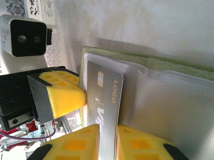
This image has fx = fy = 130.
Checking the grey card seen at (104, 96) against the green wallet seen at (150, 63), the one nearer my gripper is the grey card.
